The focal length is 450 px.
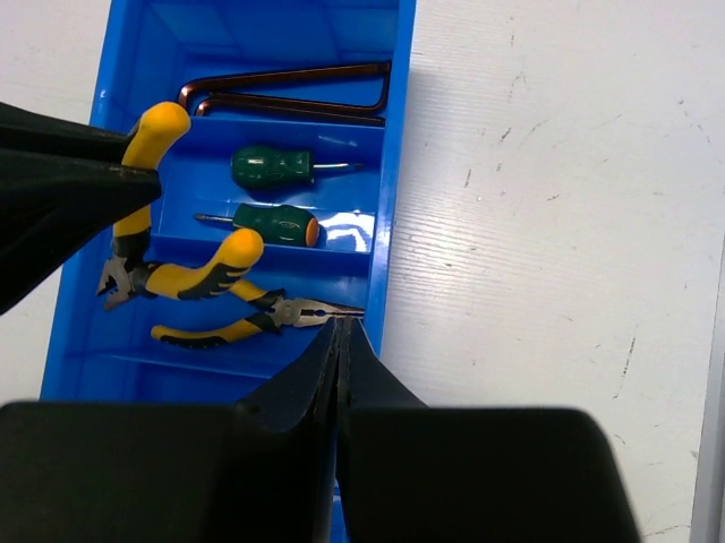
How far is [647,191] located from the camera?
0.323 m

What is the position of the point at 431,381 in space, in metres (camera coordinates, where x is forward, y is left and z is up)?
(0.323, -0.050, -0.075)

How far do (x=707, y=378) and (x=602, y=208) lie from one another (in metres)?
0.138

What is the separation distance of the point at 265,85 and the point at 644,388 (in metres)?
0.365

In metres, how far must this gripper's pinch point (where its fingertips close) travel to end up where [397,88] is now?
0.175

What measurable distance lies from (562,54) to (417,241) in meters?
0.185

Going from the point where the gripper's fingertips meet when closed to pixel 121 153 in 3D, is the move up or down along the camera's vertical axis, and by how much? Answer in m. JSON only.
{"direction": "up", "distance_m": 0.062}

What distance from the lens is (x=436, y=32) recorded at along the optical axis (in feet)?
1.157

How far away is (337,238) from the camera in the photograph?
0.338m

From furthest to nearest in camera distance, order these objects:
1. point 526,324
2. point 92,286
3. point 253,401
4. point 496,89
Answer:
point 496,89 > point 526,324 > point 92,286 > point 253,401

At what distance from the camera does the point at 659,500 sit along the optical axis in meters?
0.299

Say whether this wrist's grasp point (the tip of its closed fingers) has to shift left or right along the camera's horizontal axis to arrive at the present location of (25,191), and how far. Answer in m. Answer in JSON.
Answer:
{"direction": "left", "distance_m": 0.092}

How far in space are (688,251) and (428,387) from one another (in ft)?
0.692

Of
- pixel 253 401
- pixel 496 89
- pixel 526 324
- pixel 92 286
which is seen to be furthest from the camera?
pixel 496 89

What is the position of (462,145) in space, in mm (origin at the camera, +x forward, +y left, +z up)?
(340, -77, 102)

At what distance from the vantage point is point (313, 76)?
0.347 meters

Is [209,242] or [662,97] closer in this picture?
[209,242]

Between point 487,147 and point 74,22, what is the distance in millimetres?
374

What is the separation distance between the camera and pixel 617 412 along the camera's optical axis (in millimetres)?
308

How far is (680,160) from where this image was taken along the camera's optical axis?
12.73 inches

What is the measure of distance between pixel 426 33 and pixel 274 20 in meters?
0.122

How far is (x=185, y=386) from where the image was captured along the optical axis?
33.6 centimetres

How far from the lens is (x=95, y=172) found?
0.480ft

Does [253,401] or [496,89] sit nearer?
[253,401]

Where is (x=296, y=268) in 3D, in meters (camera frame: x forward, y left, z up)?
(0.333, 0.050, 0.007)

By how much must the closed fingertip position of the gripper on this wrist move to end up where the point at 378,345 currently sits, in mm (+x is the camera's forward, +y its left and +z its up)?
(104, -15, -22)

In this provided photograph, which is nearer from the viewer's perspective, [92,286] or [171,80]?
[92,286]
